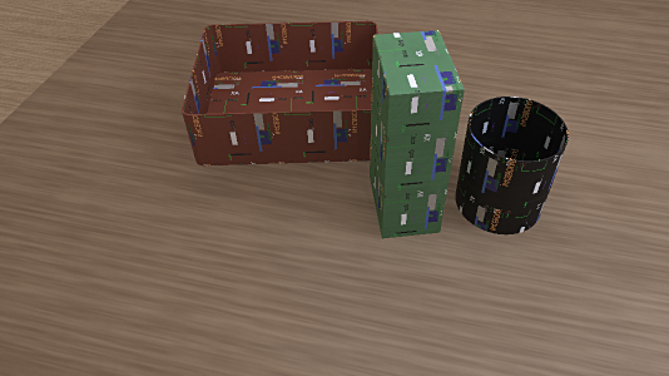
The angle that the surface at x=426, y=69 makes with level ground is 0 degrees.
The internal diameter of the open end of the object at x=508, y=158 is 0.08m.
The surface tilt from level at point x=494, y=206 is 89 degrees.
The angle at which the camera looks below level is 48 degrees.
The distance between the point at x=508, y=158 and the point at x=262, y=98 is 0.33m.
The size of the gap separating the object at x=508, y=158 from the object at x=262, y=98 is 0.09m.
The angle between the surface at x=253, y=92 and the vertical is 90 degrees.
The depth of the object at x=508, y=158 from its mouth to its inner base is 0.10m.
